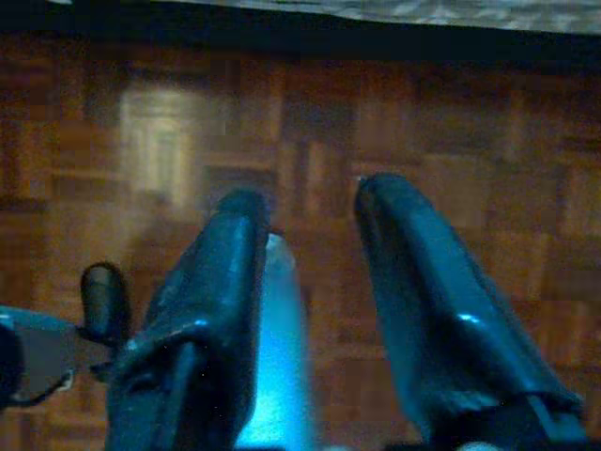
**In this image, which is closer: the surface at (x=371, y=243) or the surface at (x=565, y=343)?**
the surface at (x=371, y=243)

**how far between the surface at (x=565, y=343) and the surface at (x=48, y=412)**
around 102.0cm

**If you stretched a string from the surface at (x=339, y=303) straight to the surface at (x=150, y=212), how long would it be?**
around 38.1cm

